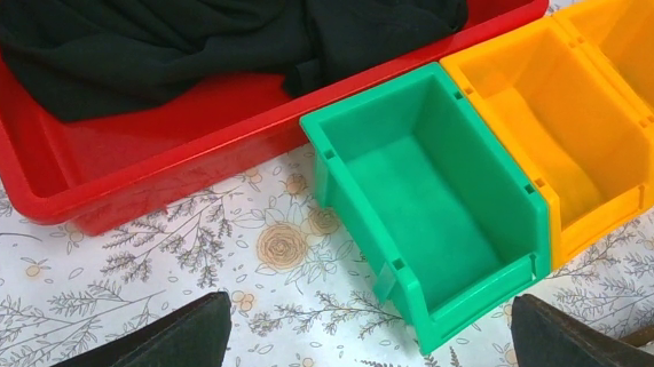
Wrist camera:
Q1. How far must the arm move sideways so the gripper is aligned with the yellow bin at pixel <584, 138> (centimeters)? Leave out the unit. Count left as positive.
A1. -18.2

